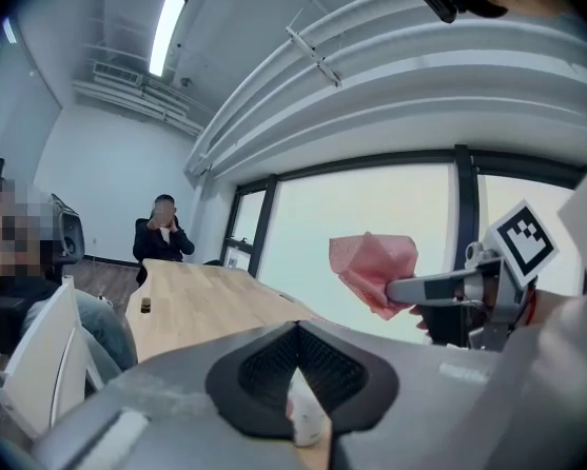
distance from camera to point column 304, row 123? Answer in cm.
113 cm
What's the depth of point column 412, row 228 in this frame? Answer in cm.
80 cm
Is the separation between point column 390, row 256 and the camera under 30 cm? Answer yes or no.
yes
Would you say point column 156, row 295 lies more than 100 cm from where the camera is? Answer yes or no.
no
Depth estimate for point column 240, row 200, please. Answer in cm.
236 cm
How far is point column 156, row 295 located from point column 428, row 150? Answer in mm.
1573 mm
